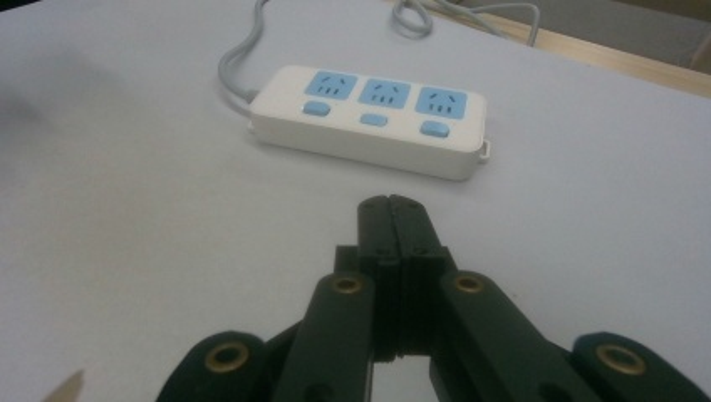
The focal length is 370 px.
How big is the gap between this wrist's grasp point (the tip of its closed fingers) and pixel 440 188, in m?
0.15

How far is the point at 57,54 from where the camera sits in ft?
1.22

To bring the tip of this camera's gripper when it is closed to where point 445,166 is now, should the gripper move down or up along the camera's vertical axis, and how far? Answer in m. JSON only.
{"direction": "up", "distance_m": 0.029}

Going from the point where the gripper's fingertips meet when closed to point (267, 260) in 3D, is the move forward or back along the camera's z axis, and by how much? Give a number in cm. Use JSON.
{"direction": "forward", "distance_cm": 10.2}

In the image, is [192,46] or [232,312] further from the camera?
[192,46]

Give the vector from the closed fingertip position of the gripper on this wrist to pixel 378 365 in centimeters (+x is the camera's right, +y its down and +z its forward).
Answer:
(0.2, 7.3, 6.3)

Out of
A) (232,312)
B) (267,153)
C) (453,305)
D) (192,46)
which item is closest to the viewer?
(453,305)

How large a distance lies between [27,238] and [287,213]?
16.1cm

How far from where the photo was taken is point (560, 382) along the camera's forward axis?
0.159 ft

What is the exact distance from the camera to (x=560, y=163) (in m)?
0.27

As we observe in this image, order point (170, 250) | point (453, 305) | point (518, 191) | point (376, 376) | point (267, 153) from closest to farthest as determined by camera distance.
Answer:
1. point (453, 305)
2. point (376, 376)
3. point (170, 250)
4. point (518, 191)
5. point (267, 153)

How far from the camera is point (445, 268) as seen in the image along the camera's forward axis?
8.3 cm

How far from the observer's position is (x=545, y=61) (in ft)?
1.18

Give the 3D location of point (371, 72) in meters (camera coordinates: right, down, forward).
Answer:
(0.016, -0.122, 0.347)

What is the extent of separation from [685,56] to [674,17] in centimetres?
34.9

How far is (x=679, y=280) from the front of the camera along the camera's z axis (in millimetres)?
205

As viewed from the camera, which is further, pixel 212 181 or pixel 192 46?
pixel 192 46

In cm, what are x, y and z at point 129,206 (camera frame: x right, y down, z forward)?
(-15.0, 0.4, 24.2)

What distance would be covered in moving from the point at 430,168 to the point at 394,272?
0.577 feet

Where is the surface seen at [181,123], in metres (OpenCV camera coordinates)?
(-0.143, -0.064, 0.300)

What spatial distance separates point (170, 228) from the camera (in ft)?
0.76

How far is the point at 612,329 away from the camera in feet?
0.61

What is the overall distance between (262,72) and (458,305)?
0.33 meters

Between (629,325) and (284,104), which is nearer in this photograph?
(629,325)

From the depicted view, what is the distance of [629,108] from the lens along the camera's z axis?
30.9 centimetres

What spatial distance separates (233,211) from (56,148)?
0.17 metres

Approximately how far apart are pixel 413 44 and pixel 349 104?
0.549 feet
